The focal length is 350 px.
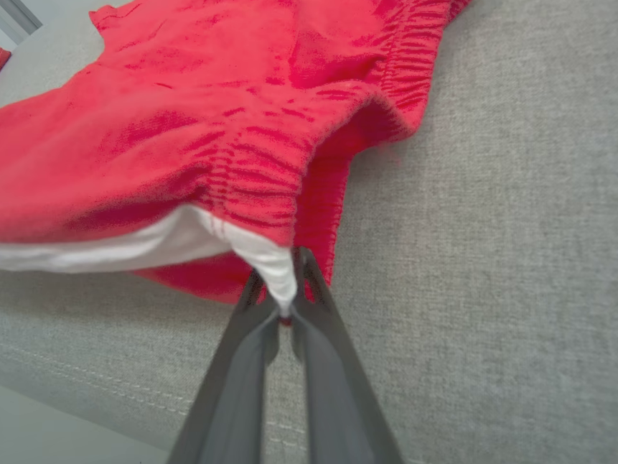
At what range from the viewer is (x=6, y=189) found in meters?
0.128

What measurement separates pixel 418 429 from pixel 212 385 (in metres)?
0.081

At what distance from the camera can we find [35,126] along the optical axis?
0.633ft

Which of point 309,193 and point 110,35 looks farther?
point 110,35

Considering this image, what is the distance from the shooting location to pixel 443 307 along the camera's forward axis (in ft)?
0.394

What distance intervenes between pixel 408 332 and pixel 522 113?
0.087 meters

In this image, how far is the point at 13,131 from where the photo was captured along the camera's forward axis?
7.65 inches

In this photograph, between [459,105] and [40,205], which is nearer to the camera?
[40,205]

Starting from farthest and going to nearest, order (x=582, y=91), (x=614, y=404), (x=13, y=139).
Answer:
1. (x=13, y=139)
2. (x=582, y=91)
3. (x=614, y=404)

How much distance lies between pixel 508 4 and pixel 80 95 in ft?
0.751

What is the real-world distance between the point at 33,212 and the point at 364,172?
0.399 feet

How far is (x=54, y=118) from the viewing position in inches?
7.67

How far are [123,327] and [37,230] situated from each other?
0.071 m

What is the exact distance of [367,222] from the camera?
137mm

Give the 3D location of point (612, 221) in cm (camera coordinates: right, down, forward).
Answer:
(8.9, -0.3, 11.2)

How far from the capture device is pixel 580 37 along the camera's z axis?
13.8 centimetres

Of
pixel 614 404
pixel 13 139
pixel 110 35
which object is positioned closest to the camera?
pixel 614 404

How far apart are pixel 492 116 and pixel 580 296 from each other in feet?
0.222

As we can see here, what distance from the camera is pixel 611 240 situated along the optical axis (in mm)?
110

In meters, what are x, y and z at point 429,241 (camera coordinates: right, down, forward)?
(0.041, 0.003, 0.127)

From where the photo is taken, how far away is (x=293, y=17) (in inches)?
7.21

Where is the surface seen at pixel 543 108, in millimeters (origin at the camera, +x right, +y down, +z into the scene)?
(82, -43, 131)

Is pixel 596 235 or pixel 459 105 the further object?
pixel 459 105
